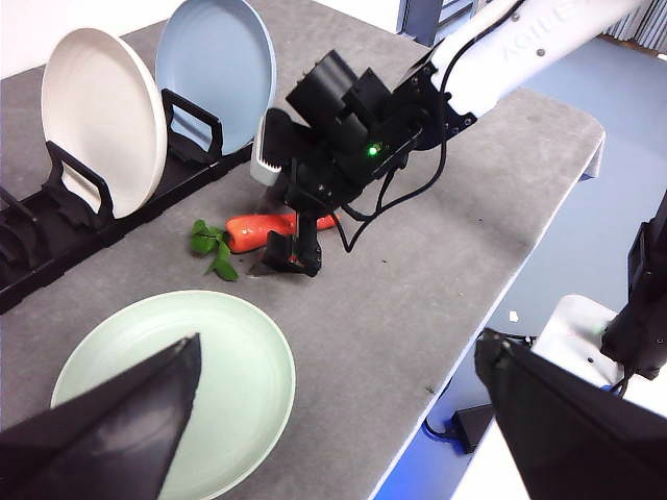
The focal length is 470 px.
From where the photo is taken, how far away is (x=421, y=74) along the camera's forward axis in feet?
1.266

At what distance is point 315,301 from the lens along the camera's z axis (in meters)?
0.515

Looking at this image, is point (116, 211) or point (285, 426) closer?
point (285, 426)

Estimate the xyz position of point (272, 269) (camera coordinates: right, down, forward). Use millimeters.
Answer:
(-78, 21, 536)

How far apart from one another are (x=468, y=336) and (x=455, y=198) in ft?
0.730

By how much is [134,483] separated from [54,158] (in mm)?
550

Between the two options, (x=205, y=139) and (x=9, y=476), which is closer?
(x=9, y=476)

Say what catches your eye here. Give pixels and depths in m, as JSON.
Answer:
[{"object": "blue plate", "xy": [214, 64], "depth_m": 0.627}]

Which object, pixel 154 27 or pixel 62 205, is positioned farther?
pixel 154 27

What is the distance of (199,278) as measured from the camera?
521 mm

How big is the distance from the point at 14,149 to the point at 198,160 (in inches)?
9.87

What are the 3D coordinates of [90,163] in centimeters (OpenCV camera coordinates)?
(-29.4, -10.3, 55.7)

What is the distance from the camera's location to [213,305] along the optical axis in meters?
0.471

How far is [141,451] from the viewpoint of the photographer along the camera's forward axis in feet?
0.326

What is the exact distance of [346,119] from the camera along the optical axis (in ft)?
1.326

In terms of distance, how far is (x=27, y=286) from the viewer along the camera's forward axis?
18.93 inches

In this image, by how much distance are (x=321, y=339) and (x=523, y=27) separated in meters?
0.328

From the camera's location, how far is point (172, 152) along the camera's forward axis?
0.636 meters
